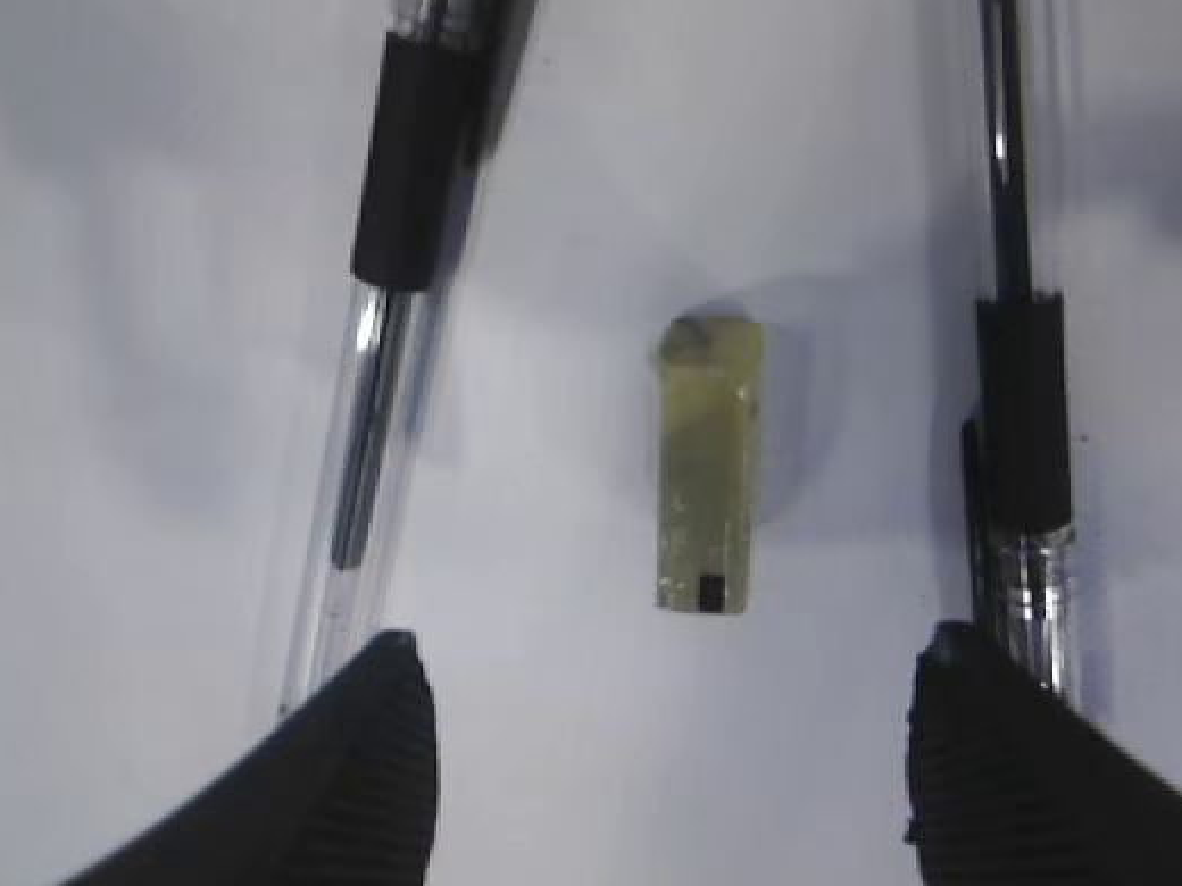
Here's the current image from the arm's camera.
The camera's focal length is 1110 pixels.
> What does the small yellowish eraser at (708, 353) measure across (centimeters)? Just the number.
1.2
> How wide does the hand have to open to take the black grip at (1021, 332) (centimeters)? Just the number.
1.0
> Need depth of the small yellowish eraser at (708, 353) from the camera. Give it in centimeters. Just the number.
13.2
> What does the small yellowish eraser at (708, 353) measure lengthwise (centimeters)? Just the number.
3.7
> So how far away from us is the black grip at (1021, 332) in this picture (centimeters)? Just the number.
13.5
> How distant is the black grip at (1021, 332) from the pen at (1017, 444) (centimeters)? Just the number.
1.4
